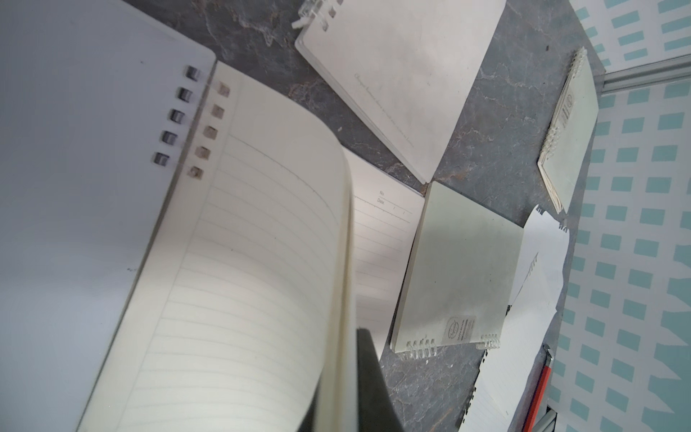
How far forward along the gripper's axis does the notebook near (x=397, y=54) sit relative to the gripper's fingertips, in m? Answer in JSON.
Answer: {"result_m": 0.15}
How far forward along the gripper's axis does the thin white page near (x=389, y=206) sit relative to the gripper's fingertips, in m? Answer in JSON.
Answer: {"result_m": 0.12}
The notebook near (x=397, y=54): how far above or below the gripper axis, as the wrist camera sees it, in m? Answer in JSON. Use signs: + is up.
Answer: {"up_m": 0.10}
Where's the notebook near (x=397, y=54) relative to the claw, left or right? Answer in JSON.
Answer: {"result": "right"}
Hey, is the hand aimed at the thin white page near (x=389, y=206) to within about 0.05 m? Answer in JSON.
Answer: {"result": true}
